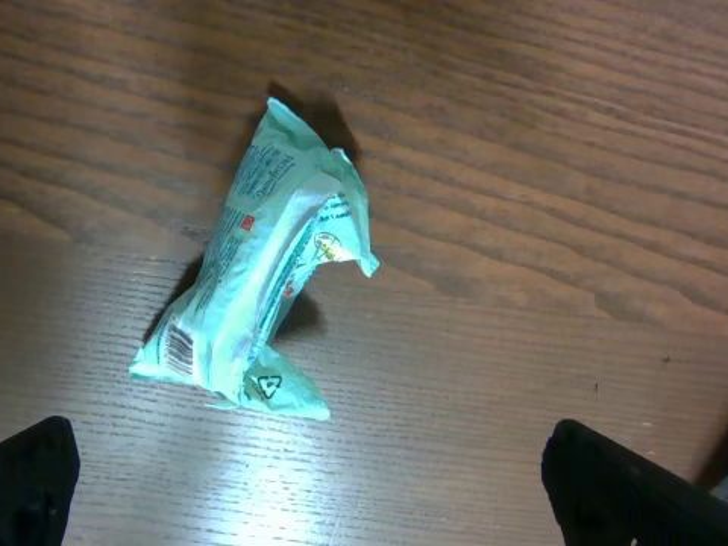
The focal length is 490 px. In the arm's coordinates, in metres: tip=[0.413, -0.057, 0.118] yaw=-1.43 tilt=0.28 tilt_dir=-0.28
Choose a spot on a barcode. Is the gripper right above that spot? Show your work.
Barcode: pixel (176, 335)
Where the gripper would land: (278, 324)
Offset right in the picture ≈ -0.037 m
Offset up in the picture ≈ -0.007 m
Picture right, in the arm's axes = (cos(yaw), sin(yaw)) = (cos(-1.43), sin(-1.43)) = (0.140, -0.990)
Picture up, in the arm's axes = (-sin(yaw), cos(yaw)) = (0.990, 0.140)
Move = offset right × picture right + offset up × picture up = -0.037 × (0.140, -0.990) + (-0.007) × (0.990, 0.140) = (-0.012, 0.036) m
New position = tip + move = (0.413, -0.057) + (-0.012, 0.036) = (0.401, -0.021) m
Distance to move = √((-0.012)² + 0.036²) = 0.038 m
Lined up (within 0.02 m)? 0.038 ≥ 0.02, so no
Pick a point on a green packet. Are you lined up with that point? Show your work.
Green packet: pixel (291, 228)
Where the gripper would land: (278, 324)
Offset right in the picture ≈ 0.005 m
Offset up in the picture ≈ 0.035 m
Picture right, in the arm's axes = (cos(yaw), sin(yaw)) = (cos(-1.43), sin(-1.43)) = (0.140, -0.990)
Picture up, in the arm's axes = (-sin(yaw), cos(yaw)) = (0.990, 0.140)
Move = offset right × picture right + offset up × picture up = 0.005 × (0.140, -0.990) + 0.035 × (0.990, 0.140) = (0.035, 0.000) m
New position = tip + move = (0.413, -0.057) + (0.035, 0.000) = (0.448, -0.057) m
Distance to move = √(0.035² + 0.000²) = 0.035 m
Lined up (within 0.02 m)? 0.035 ≥ 0.02, so no
